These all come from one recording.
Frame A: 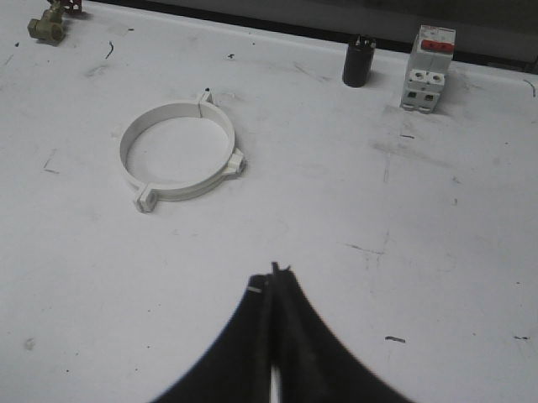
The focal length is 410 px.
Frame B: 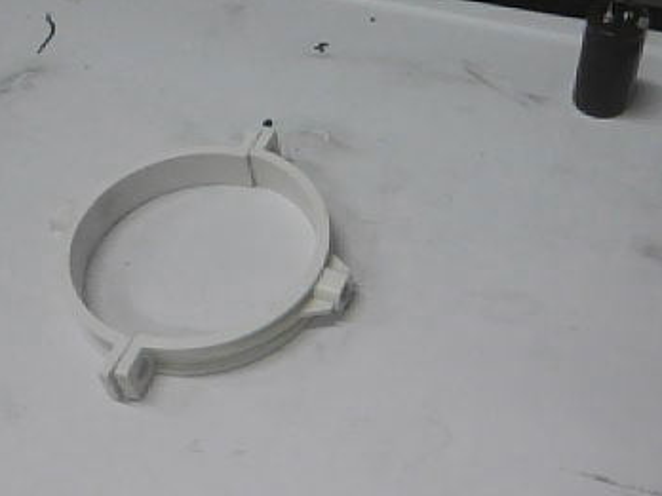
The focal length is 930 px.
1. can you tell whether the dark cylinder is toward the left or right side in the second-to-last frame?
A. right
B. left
A.
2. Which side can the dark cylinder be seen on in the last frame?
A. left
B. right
B.
